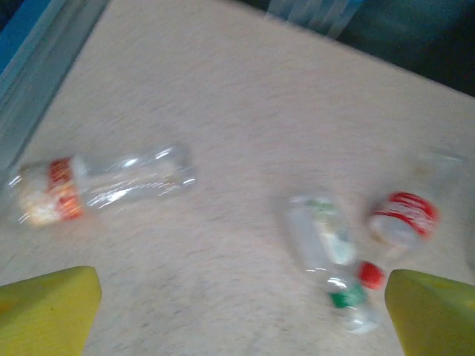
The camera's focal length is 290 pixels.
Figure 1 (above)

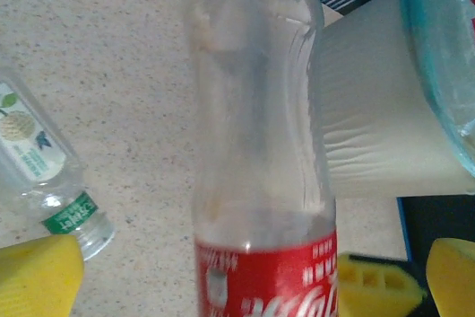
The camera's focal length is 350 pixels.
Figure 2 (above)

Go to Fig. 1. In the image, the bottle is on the left.
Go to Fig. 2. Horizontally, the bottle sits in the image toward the left.
